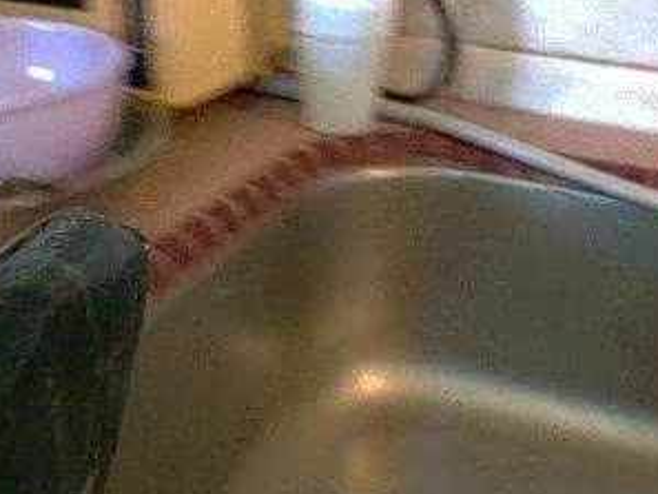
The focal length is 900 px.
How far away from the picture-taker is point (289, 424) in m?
0.463

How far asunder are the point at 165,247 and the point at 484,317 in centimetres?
20.1

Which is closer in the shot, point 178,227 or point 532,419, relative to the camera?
point 178,227

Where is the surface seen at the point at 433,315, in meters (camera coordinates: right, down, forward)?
(0.058, 0.037, 0.494)

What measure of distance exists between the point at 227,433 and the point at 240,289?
6.7 cm

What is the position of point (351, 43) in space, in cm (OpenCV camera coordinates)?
(1.1, -10.5, 45.0)

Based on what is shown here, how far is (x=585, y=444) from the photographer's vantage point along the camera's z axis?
480 millimetres

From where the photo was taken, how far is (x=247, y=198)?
413mm

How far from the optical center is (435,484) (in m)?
0.465

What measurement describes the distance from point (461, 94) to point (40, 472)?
492 millimetres

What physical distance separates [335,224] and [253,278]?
66 millimetres

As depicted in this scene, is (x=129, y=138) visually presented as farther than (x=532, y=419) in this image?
No

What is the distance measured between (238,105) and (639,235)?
0.765 feet

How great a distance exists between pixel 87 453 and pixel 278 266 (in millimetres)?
352

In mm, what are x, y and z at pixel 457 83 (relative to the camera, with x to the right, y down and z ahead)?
(79, -101, 540)

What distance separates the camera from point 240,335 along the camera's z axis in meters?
0.413

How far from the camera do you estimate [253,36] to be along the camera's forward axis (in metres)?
0.503

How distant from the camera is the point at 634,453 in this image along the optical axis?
47.3cm

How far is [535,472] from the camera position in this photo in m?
0.472

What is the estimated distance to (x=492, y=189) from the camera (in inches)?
18.22
